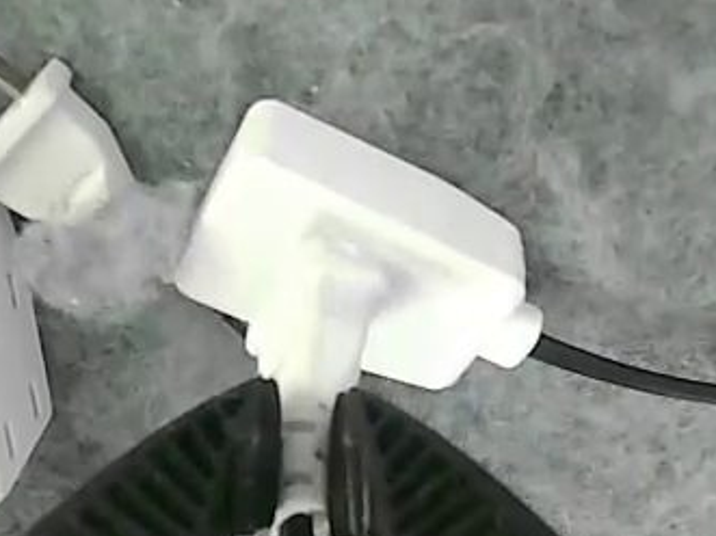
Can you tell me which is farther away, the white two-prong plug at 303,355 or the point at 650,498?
Farther: the point at 650,498

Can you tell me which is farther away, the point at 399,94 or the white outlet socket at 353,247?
Farther: the point at 399,94

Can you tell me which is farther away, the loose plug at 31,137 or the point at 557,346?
Farther: the point at 557,346

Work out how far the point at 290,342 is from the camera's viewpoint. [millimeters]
Estimated at 133mm.

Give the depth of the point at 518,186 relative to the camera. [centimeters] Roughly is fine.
Around 16cm.

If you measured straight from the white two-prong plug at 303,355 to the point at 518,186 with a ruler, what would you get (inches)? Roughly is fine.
About 2in.

